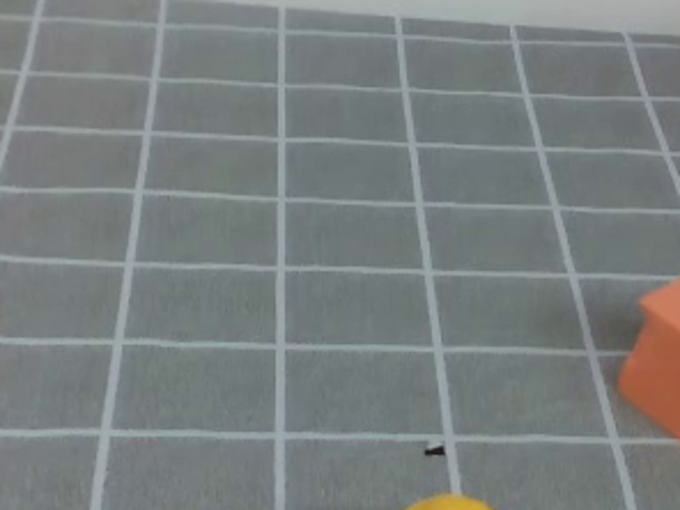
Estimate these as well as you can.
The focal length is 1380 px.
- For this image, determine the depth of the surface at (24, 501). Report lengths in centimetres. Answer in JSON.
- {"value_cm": 36.9}
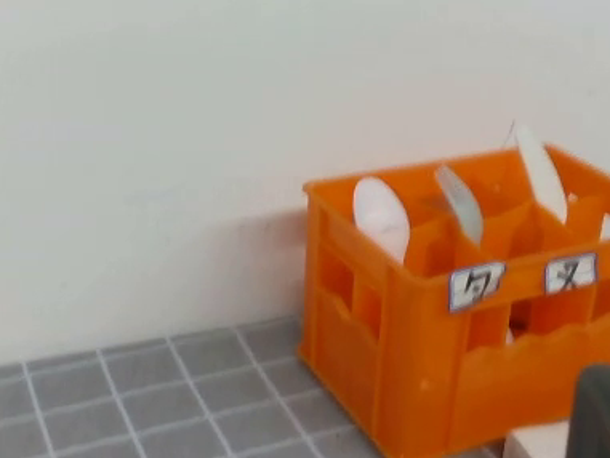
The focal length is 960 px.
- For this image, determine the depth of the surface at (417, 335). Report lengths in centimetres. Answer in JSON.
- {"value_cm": 52.5}
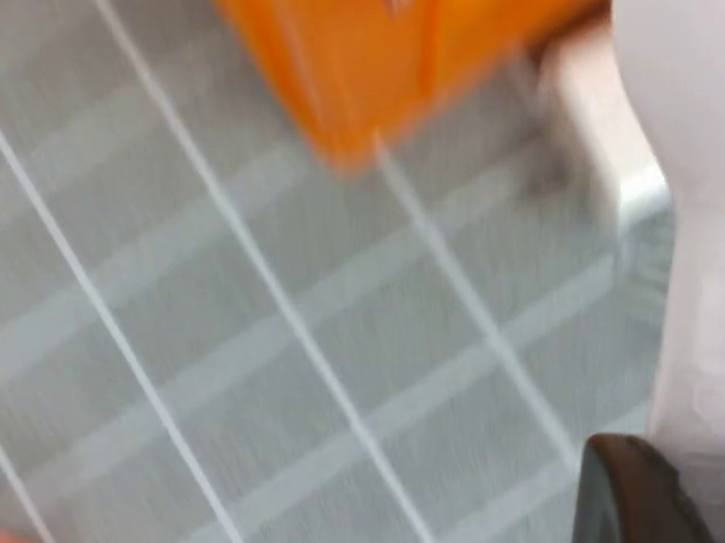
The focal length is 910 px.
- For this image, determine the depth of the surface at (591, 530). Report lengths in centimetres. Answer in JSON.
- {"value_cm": 10.9}
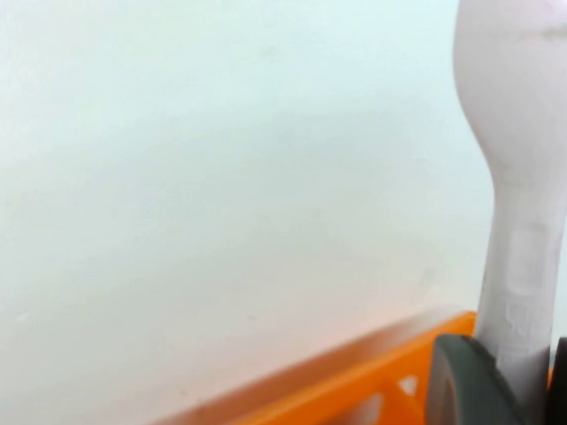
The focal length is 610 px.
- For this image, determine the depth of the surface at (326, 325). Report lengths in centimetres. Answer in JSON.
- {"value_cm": 35.7}
